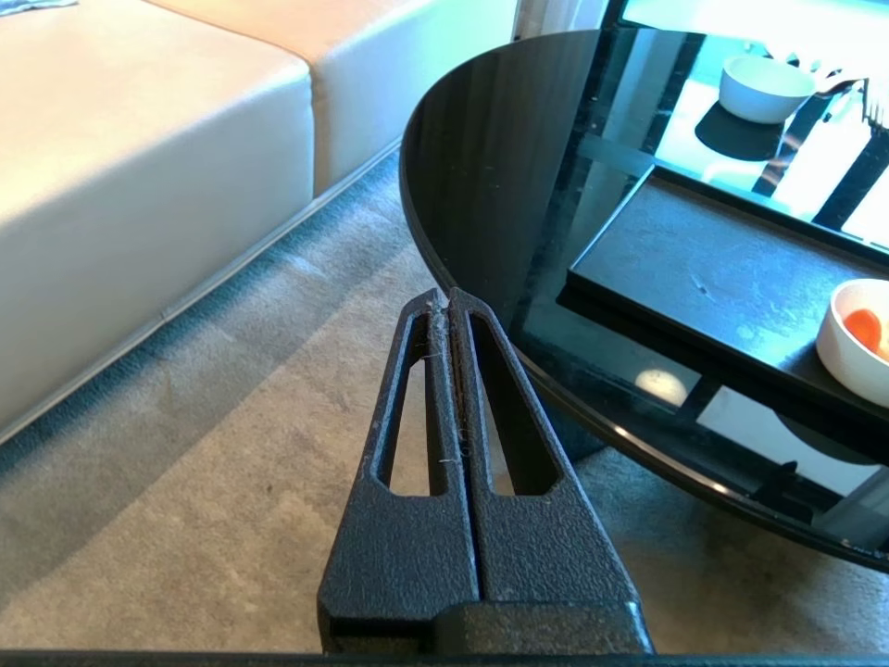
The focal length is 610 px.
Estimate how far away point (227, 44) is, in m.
0.941
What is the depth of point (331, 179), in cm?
116.2
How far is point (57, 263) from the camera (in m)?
0.710
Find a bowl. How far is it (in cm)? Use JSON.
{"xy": [765, 89], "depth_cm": 84.9}
